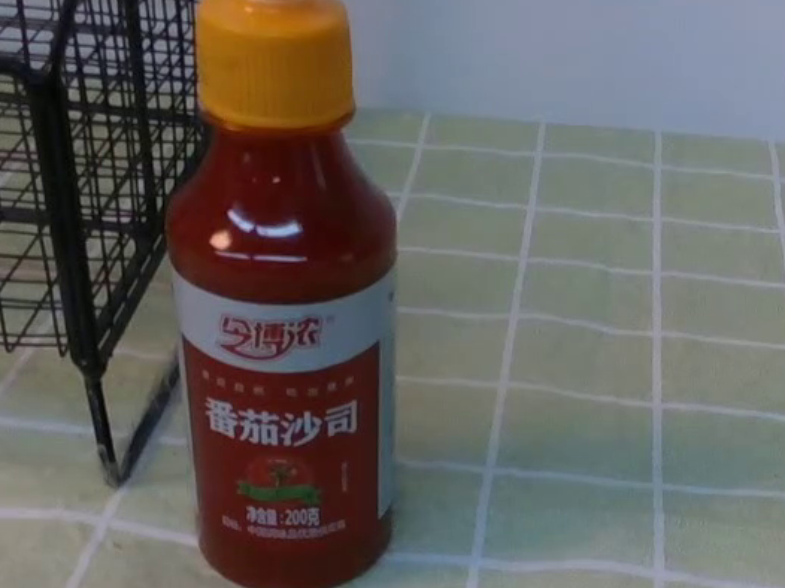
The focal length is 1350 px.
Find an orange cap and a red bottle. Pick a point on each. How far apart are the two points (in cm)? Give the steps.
Orange cap: at (270, 23), depth ≈ 27.2 cm
Red bottle: at (276, 214), depth ≈ 28.4 cm
Gap across the image ≈ 3.7 cm
Depth gap = 28.4 - 27.2 = 1.2 cm
Distance = √(gap across the image² + depth gap²) = √(3.7² + 1.2²) = 3.9 cm
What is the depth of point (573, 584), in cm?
35.5
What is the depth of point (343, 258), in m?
0.292
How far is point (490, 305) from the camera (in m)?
0.466
